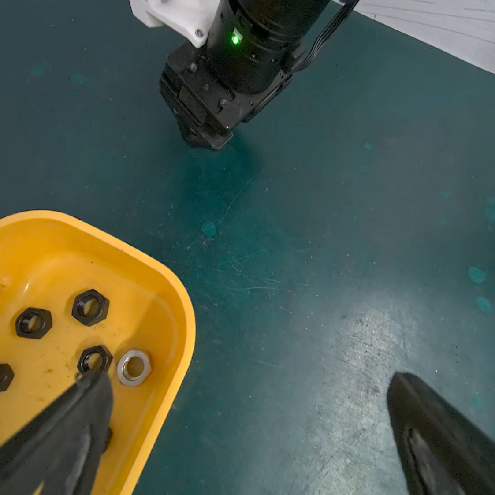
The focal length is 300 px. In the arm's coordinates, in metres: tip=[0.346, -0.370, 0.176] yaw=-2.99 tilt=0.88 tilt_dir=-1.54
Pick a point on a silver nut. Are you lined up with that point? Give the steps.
Silver nut: pixel (132, 376)
Where the gripper would land if it went straight down: (223, 369)
Offset right in the picture ≈ -0.070 m
Offset up in the picture ≈ -0.004 m
Picture right, in the arm's axes = (cos(yaw), sin(yaw)) = (cos(-2.99), sin(-2.99)) = (-0.989, -0.151)
Picture up, in the arm's axes = (-sin(yaw), cos(yaw)) = (0.151, -0.989)
Move = offset right × picture right + offset up × picture up = -0.070 × (-0.989, -0.151) + (-0.004) × (0.151, -0.989) = (0.069, 0.015) m
New position = tip + move = (0.346, -0.370) + (0.069, 0.015) = (0.415, -0.355) m
Length of the move = √(0.069² + 0.015²) = 0.071 m
Lined up (within 0.02 m)? 0.071 ≥ 0.02, so no
